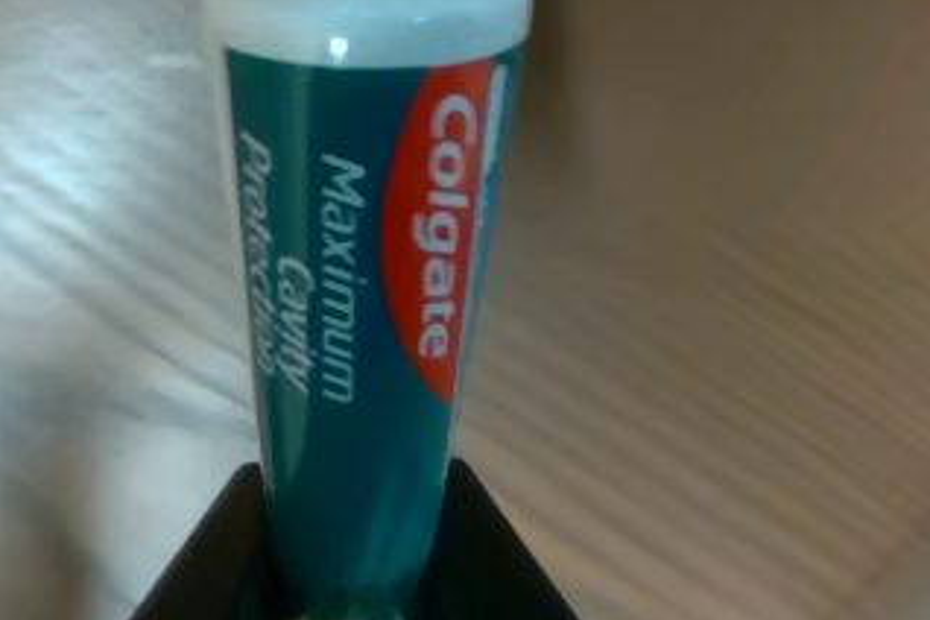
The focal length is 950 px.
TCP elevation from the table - 104mm
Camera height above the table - 181mm
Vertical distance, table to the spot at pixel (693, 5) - 0mm
